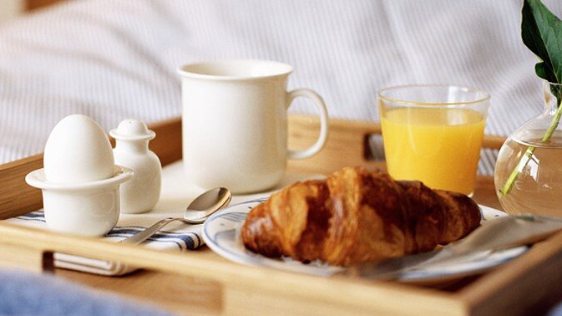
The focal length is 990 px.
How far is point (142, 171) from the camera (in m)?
0.847
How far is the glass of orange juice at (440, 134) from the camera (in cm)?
88.7
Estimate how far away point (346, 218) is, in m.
0.666
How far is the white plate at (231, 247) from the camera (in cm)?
66.1
